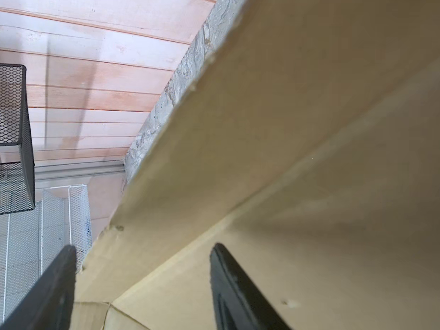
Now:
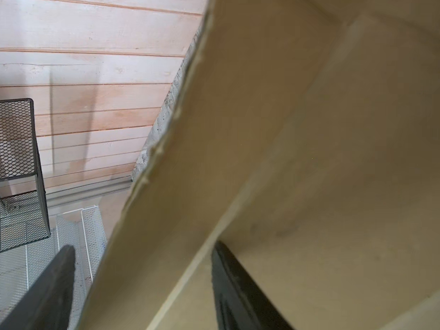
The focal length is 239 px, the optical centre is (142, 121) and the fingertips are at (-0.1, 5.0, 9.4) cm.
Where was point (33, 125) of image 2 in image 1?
[25, 94]
